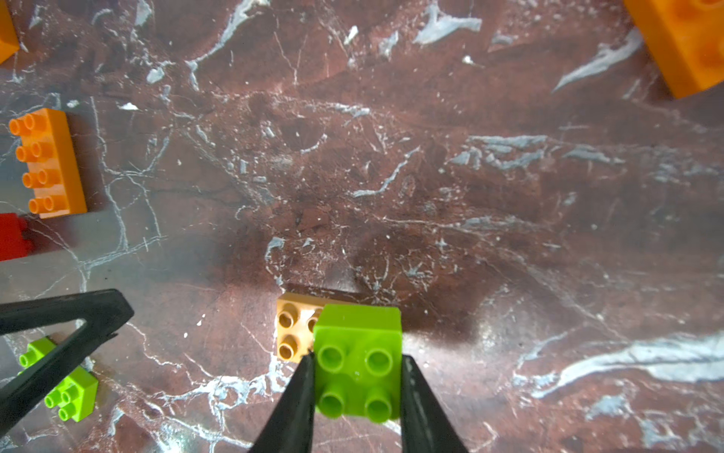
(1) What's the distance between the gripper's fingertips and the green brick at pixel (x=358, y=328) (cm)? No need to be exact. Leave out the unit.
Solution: 2
